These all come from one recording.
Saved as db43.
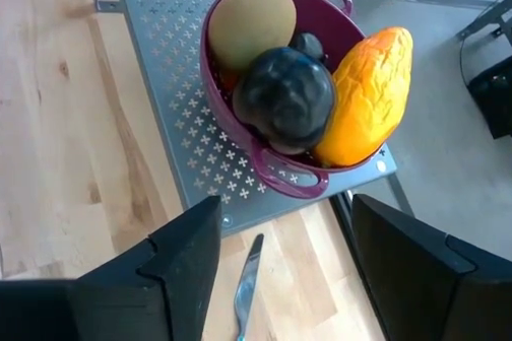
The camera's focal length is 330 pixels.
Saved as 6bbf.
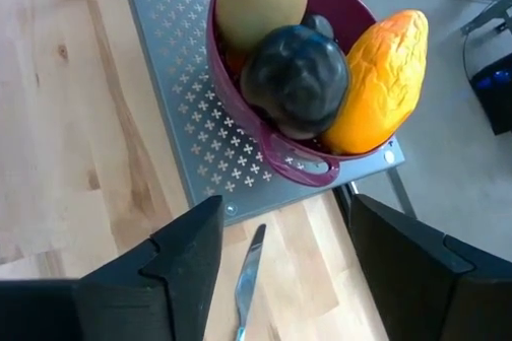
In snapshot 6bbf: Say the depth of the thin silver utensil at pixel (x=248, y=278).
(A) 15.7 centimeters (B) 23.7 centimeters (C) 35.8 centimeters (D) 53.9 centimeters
C
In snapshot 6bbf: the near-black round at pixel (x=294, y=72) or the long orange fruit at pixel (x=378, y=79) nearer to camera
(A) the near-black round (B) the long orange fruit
A
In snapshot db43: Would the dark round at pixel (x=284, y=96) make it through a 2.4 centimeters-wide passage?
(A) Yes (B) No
B
